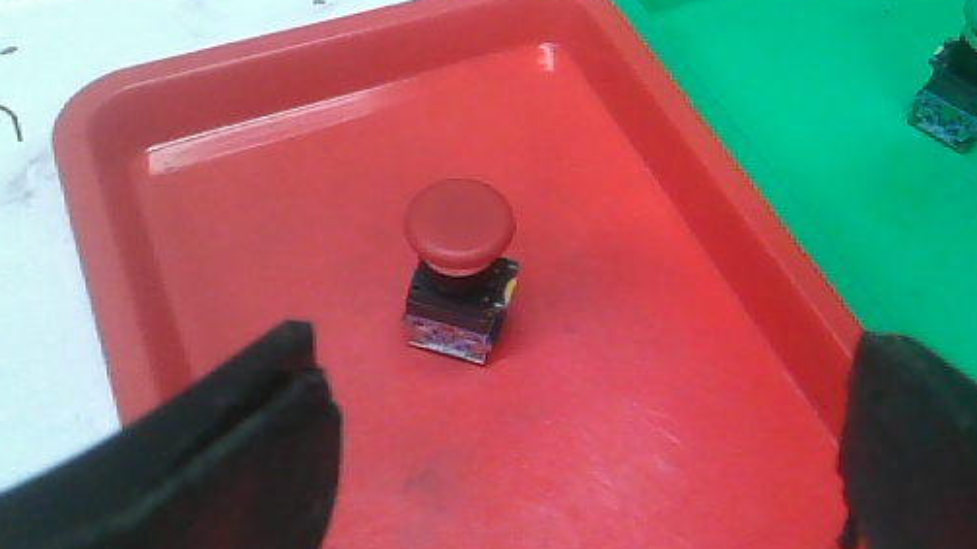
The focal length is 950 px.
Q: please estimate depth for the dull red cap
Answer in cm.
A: about 33.0 cm
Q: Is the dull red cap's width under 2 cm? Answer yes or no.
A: no
